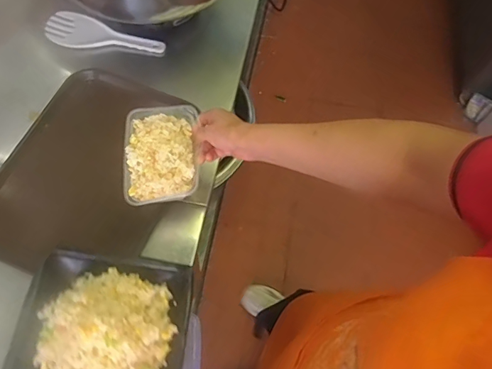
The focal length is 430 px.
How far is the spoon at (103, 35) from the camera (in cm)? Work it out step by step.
Opposite edges: (44, 26), (165, 50)
Physical size across the view ≈ 26.1 cm
Size in the image = √((165 - 44)² + (50 - 26)²) = 123 px
Depth = focal length × physical size / size in the image = 430 × 26.1 / 123 = 91.2 cm
